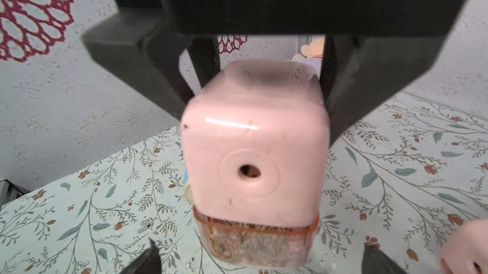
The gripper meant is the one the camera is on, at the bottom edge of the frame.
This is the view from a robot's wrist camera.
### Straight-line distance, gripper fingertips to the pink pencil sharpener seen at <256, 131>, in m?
0.059

